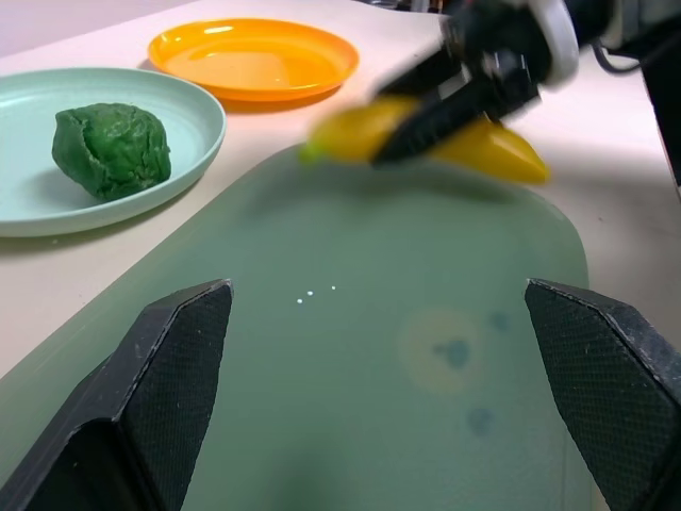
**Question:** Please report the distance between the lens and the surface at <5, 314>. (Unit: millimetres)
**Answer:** 183 millimetres

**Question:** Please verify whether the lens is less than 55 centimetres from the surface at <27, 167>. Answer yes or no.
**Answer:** yes

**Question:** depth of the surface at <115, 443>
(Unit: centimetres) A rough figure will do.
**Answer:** 6 centimetres

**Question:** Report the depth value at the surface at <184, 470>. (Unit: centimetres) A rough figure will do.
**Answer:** 7 centimetres

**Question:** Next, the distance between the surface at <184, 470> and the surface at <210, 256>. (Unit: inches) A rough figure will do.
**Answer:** 6 inches

